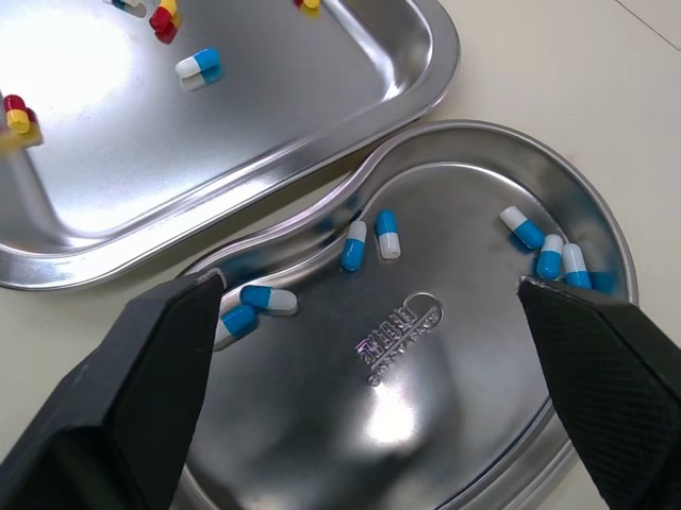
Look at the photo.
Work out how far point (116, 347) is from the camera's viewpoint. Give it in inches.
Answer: 2.5 in
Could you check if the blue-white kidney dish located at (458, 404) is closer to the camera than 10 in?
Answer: yes
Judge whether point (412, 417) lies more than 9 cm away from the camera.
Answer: yes
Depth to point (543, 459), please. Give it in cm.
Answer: 12.4 cm
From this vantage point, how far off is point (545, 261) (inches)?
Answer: 6.3 in
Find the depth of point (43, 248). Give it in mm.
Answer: 152 mm
